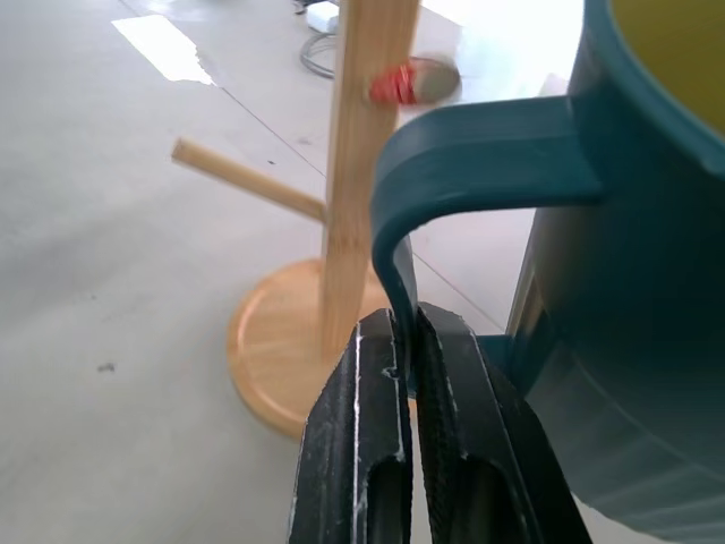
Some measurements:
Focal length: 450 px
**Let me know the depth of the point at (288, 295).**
26.7 centimetres

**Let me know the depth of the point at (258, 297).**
26.2 centimetres

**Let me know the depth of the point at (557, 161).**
6.1 centimetres

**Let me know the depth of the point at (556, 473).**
6.0 centimetres

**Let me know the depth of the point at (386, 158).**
7.5 centimetres

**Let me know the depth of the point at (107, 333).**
24.9 centimetres

